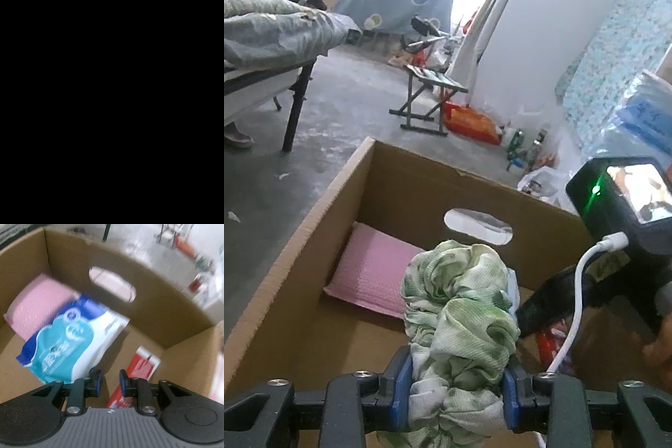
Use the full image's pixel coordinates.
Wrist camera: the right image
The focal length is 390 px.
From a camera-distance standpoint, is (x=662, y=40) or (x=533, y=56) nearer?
(x=662, y=40)

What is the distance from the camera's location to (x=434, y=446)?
0.357 feet

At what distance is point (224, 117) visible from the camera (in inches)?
31.95

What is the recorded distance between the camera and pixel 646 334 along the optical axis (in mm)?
219

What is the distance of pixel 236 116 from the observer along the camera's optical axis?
87.7cm

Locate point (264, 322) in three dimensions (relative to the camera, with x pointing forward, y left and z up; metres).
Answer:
(0.166, 0.087, -0.044)

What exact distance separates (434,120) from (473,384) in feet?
7.330

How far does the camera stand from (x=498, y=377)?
0.113m

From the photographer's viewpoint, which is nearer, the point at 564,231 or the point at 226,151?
the point at 564,231

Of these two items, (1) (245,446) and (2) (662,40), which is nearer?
(1) (245,446)

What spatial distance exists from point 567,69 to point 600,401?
8.234ft

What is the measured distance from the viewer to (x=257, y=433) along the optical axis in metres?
0.065

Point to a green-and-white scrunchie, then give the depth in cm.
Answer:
(458,334), 11.7 cm

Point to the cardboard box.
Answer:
(289, 277)

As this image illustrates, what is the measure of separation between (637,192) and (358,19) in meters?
3.832

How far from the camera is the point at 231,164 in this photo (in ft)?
3.802

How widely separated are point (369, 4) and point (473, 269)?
3.867 meters

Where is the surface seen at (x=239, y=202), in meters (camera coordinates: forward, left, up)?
(1.028, 0.608, 0.076)

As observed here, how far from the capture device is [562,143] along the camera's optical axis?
2.102 metres
